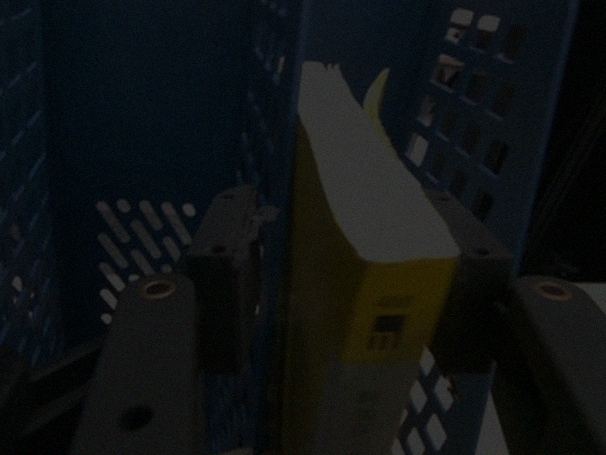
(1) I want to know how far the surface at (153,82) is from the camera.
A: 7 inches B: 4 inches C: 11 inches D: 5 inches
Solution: A
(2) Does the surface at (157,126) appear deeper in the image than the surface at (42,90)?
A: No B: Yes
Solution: B
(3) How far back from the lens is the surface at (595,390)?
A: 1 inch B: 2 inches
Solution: B
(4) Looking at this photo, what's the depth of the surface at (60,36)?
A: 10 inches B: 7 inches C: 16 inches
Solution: B
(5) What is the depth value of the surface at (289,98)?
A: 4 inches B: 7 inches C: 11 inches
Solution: A
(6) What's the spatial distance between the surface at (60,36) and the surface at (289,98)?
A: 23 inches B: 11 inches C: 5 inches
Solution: C
